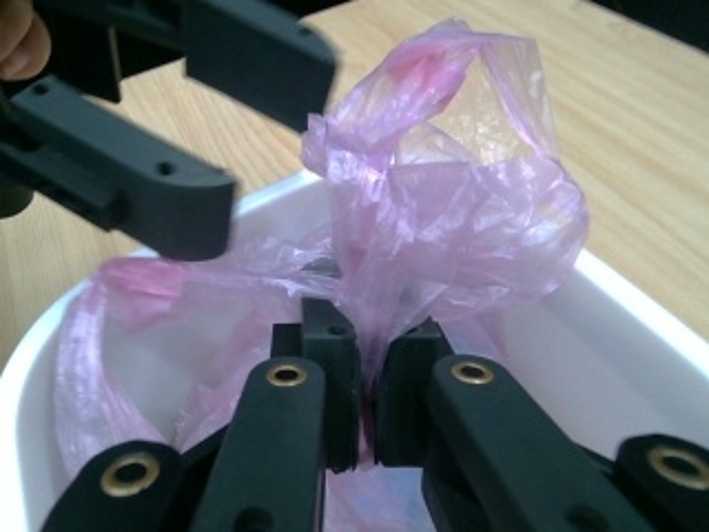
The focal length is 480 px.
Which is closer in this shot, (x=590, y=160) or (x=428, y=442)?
(x=428, y=442)

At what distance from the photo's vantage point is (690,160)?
14.22 inches

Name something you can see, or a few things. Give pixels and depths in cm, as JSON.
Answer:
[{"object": "bin", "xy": [661, 322], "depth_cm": 8.8}, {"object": "bag", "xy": [439, 189], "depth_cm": 9.2}]

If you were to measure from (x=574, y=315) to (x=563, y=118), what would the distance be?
1.102ft

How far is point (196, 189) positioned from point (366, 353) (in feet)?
0.14

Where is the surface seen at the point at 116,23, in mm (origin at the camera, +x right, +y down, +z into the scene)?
(-63, -64, 122)

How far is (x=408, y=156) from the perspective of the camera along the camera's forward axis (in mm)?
94

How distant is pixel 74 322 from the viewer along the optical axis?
0.08 metres

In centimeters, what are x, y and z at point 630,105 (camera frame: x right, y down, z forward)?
(21.7, -12.7, 40.1)

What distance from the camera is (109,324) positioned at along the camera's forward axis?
8.9cm

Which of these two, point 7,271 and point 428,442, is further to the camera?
point 7,271

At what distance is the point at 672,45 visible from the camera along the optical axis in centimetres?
45.3

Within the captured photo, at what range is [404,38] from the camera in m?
0.48

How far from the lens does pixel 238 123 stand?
0.40 m

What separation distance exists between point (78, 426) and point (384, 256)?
0.06 m

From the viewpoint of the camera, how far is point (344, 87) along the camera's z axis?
42.7 centimetres
